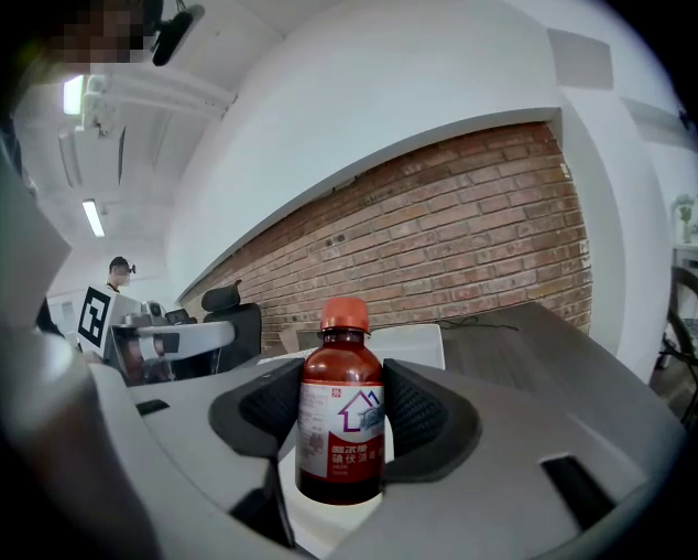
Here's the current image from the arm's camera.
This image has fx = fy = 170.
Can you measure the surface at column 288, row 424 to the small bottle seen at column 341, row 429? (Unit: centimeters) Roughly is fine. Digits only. 3
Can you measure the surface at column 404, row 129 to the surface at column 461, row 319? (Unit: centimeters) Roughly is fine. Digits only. 73
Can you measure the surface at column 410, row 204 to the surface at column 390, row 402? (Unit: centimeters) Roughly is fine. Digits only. 69
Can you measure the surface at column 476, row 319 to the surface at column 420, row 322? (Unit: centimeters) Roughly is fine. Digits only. 23
